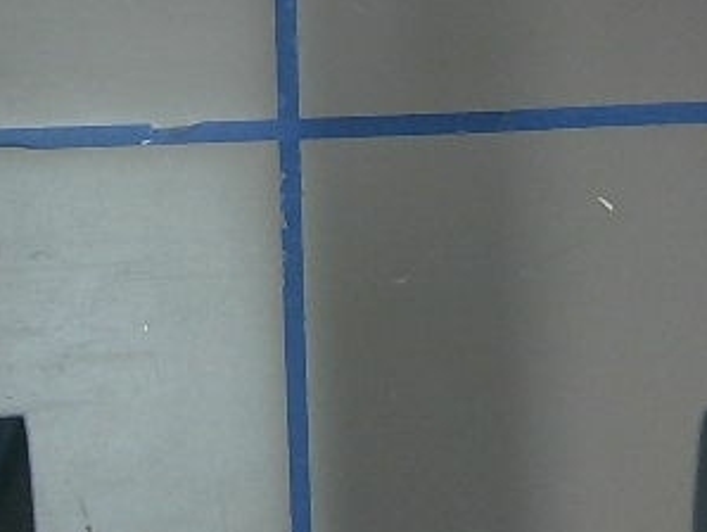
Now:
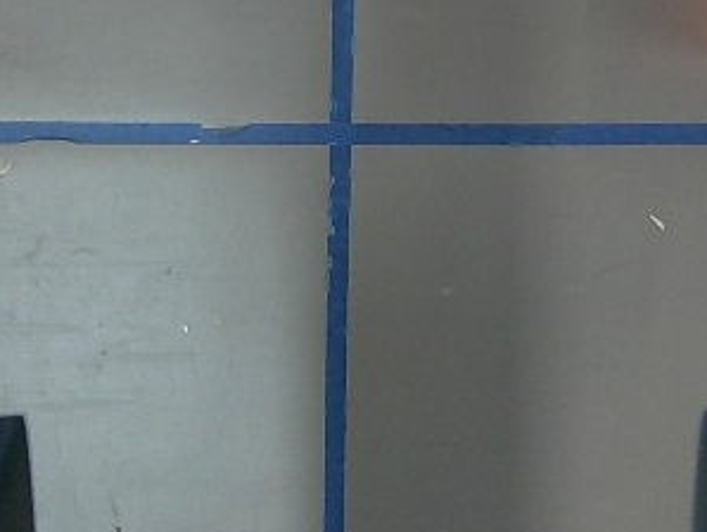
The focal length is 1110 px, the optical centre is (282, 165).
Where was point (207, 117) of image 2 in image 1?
[157, 118]
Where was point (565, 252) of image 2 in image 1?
[517, 237]
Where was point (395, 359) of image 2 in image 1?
[353, 350]
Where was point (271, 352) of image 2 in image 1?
[231, 347]
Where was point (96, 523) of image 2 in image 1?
[65, 523]
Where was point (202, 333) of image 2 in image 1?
[162, 331]
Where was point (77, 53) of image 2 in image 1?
[25, 60]
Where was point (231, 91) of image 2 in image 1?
[179, 91]
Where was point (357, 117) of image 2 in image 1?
[304, 112]
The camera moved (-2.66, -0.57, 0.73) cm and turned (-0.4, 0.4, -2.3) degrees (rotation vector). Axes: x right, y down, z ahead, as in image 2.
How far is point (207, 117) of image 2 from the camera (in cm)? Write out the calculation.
In image 1: (157, 118)
Lens distortion: small
Without the rotation = (157, 118) rotated by (0.4, -0.4, 2.3) degrees = (151, 105)
Parallax in x = 151 - 207 = -56 px
Pixels from centre = 151 - 282 = -131 px
Depth = (focal length · move right - pixels from centre · move ahead) / parallax = (1110 · (-2.66) - (-131) · 0.73) / (-56) = (-2952.6 - (-95.63)) / (-56) = -2856.97 / (-56) = 51.0 cm
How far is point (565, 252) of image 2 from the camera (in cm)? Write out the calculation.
In image 1: (517, 237)
Lens distortion: small
Without the rotation = (517, 237) rotated by (0.4, -0.4, 2.3) degrees = (506, 238)
Parallax in x = 506 - 565 = -59 px
Pixels from centre = 506 - 282 = 224 px
Depth = (focal length · move right - pixels from centre · move ahead) / parallax = (1110 · (-2.66) - 224 · 0.73) / (-59) = (-2952.6 - 163.52) / (-59) = -3116.12 / (-59) = 52.8 cm
